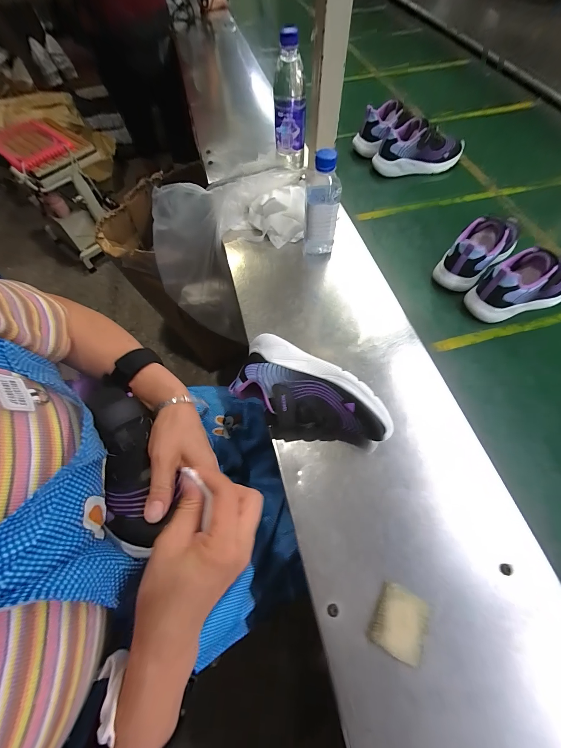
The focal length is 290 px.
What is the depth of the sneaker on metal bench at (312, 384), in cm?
37.5
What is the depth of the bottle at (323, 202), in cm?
51.0
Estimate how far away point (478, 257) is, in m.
0.498
